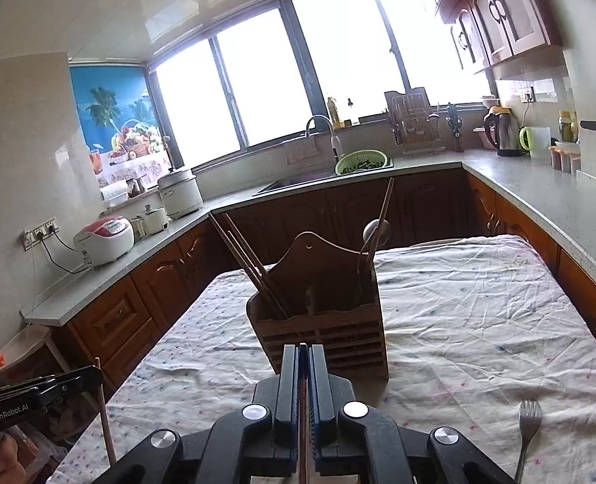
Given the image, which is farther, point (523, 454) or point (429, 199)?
point (429, 199)

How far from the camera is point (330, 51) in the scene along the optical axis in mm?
1885

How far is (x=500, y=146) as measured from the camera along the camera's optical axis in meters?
1.20

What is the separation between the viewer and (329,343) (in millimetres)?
325

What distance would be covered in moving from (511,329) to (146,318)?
134.0cm

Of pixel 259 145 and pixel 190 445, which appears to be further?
pixel 259 145

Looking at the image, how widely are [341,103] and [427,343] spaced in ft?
6.16

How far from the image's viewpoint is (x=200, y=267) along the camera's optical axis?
5.305ft

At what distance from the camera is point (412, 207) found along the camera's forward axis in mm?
1411

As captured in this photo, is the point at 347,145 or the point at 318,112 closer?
the point at 347,145

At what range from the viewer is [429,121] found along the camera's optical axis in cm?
155.0

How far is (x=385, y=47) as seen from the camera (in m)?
1.75

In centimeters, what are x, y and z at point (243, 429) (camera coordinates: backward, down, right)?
(-6.4, 4.8, -1.4)

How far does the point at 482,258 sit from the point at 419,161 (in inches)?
42.01

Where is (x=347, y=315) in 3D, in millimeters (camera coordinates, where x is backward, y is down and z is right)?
(-307, 78, 53)

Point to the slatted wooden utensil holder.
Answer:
(327, 326)

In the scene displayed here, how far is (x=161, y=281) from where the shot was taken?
4.358 feet

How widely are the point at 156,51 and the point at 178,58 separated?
0.25 m
